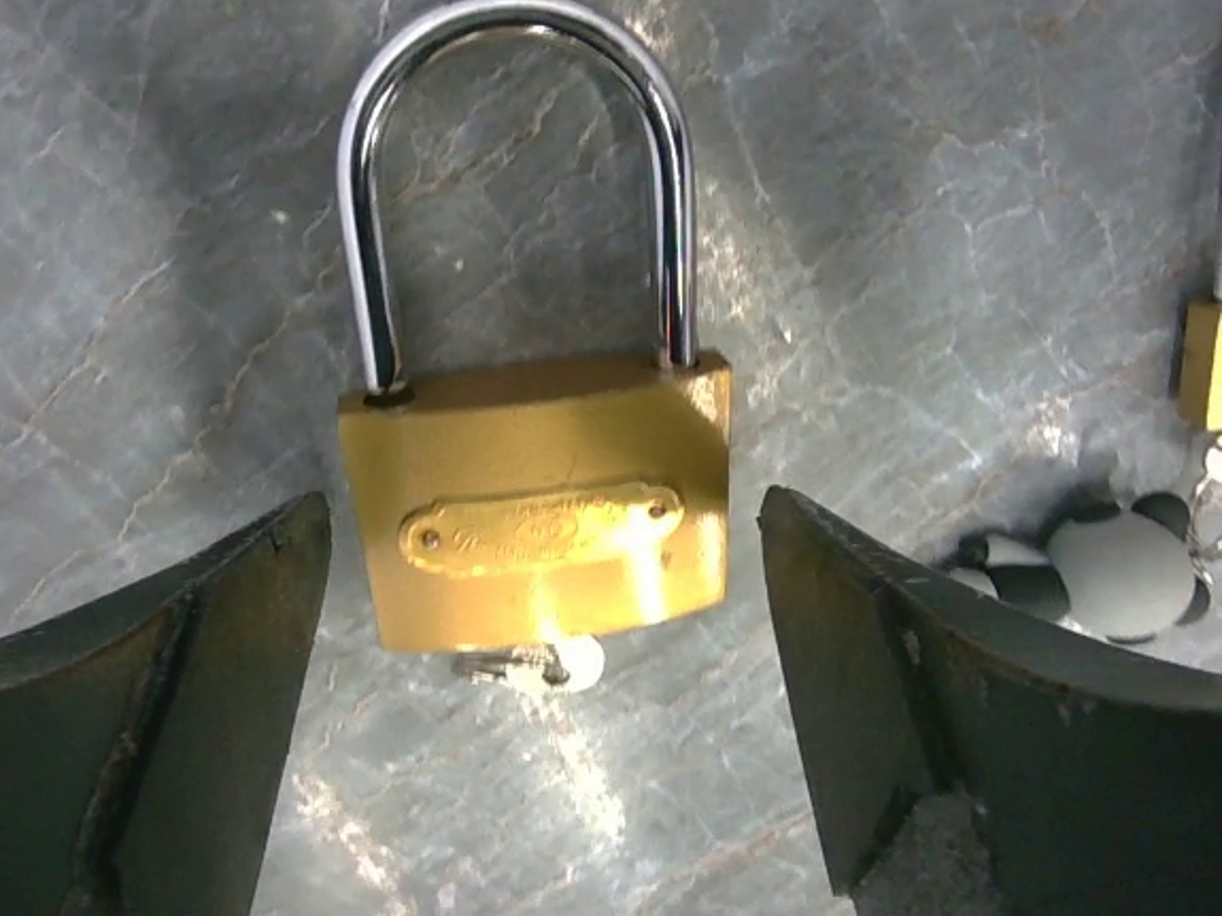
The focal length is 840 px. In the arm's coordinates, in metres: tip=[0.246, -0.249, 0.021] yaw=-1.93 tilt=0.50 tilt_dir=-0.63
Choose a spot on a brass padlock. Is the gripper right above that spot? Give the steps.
Brass padlock: at (538, 502)
Going straight down, the gripper lands at: (545, 512)
Error right in the image ≈ -0.002 m
Error up in the image ≈ 0.005 m
Image right, in the arm's axes = (cos(yaw), sin(yaw)) = (cos(-1.93), sin(-1.93)) = (-0.352, -0.936)
Image up, in the arm's axes = (-sin(yaw), cos(yaw)) = (0.936, -0.352)
Move = error right * image right + error up * image up = -0.002 * (-0.352, -0.936) + 0.005 * (0.936, -0.352) = (0.005, 0.000) m
New position = tip + move = (0.246, -0.249) + (0.005, 0.000) = (0.251, -0.249) m
Length of the move = sqrt(0.005^2 + 0.000^2) = 0.005 m
Lined up (within 0.02 m)? 0.005 < 0.02, so yes
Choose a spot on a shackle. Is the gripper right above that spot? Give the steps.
Shackle: at (530, 13)
Going straight down, the gripper lands at: (545, 512)
Error right in the image ≈ -0.001 m
Error up in the image ≈ 0.081 m
Image right, in the arm's axes = (cos(yaw), sin(yaw)) = (cos(-1.93), sin(-1.93)) = (-0.352, -0.936)
Image up, in the arm's axes = (-sin(yaw), cos(yaw)) = (0.936, -0.352)
Move = error right * image right + error up * image up = -0.001 * (-0.352, -0.936) + 0.081 * (0.936, -0.352) = (0.076, -0.028) m
New position = tip + move = (0.246, -0.249) + (0.076, -0.028) = (0.322, -0.277) m
Length of the move = sqrt(0.076^2 + (-0.028)^2) = 0.081 m
Lined up (within 0.02 m)? 0.081 >= 0.02, so no
